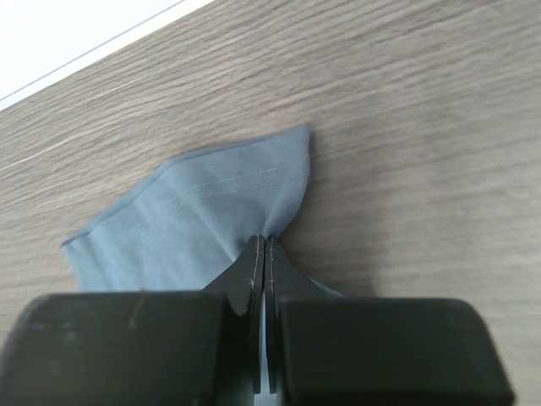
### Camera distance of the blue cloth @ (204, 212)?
17.0 cm

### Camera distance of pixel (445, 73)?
12.5 cm

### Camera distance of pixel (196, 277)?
17.9 cm

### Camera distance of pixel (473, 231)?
12.7 cm

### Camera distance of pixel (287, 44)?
14.9 cm

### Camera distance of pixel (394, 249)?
14.1 cm

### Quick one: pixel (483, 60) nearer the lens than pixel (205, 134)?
yes

